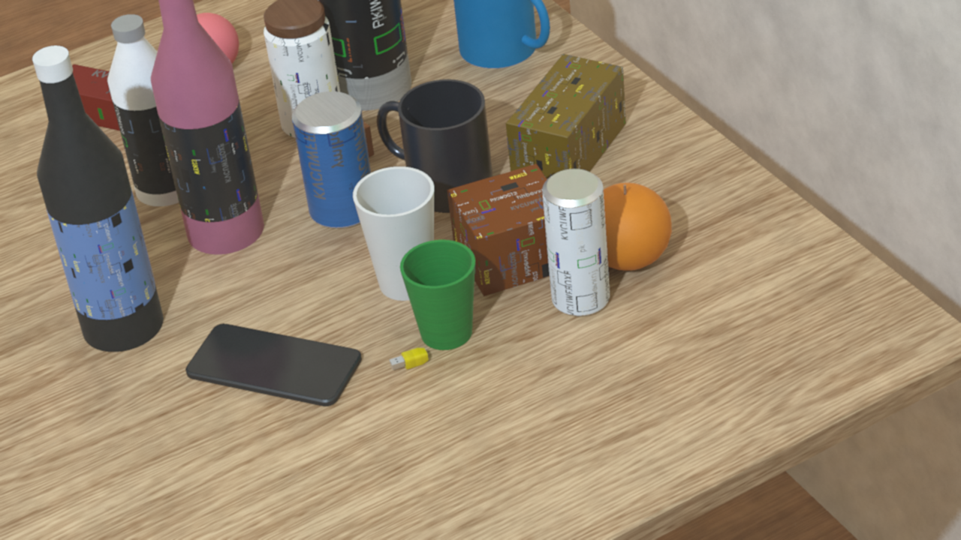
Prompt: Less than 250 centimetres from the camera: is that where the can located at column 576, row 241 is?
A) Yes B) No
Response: A) Yes

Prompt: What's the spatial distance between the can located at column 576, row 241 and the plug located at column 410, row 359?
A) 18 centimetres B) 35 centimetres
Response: A) 18 centimetres

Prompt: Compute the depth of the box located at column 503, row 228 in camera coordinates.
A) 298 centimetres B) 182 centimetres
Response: B) 182 centimetres

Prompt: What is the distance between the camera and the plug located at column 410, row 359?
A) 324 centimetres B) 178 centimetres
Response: B) 178 centimetres

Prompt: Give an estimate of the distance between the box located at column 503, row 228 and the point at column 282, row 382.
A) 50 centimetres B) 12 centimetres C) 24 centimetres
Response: C) 24 centimetres

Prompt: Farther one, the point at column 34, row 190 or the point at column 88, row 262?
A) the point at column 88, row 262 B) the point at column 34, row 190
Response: B) the point at column 34, row 190

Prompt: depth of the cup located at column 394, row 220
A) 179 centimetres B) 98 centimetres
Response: A) 179 centimetres

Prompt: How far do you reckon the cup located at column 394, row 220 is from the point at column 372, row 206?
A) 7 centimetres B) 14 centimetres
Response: A) 7 centimetres

